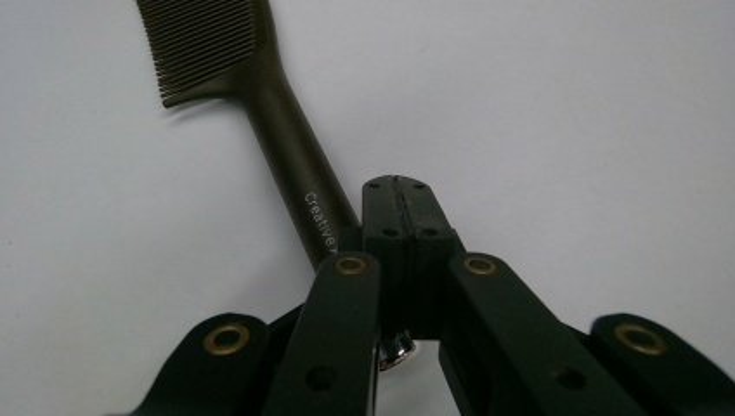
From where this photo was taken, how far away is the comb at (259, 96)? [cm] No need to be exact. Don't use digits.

thirteen centimetres

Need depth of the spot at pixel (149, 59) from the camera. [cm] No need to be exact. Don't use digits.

fifteen centimetres

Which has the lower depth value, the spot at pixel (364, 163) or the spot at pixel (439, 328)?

the spot at pixel (439, 328)

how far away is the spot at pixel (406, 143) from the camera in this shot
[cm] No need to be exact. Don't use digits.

fourteen centimetres

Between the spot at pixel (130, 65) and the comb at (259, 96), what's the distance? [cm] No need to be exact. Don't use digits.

six centimetres

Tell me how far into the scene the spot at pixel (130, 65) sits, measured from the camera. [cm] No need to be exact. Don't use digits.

fifteen centimetres

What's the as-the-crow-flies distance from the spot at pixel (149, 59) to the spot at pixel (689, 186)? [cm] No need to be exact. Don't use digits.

twenty-two centimetres

